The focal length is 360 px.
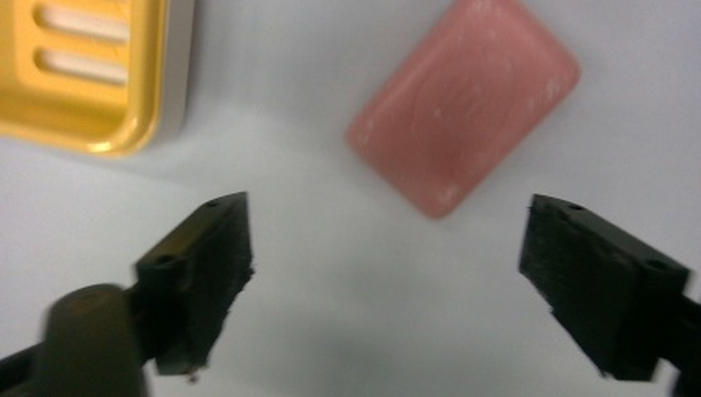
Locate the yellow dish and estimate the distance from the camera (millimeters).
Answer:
(83, 75), 153 millimeters

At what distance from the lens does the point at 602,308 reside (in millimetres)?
69

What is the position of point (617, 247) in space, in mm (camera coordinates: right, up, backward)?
(50, -9, -66)

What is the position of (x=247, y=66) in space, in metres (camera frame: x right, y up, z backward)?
(-0.045, 0.058, -0.158)

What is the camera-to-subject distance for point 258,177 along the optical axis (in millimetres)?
170

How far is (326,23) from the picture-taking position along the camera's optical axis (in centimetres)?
15.2

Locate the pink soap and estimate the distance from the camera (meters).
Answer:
[463,103], 0.128 meters

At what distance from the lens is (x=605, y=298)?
67 millimetres

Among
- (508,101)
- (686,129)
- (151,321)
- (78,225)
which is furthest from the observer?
(78,225)

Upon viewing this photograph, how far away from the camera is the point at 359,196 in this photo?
0.17 m

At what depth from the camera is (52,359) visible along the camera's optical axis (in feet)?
0.16

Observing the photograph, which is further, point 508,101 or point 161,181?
point 161,181

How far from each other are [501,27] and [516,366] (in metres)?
0.16

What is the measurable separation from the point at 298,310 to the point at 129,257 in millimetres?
92

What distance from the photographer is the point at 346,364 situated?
192mm

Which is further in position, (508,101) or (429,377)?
(429,377)

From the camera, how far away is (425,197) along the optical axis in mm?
139

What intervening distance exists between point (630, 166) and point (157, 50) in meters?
0.20

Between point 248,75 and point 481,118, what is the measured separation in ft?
0.33
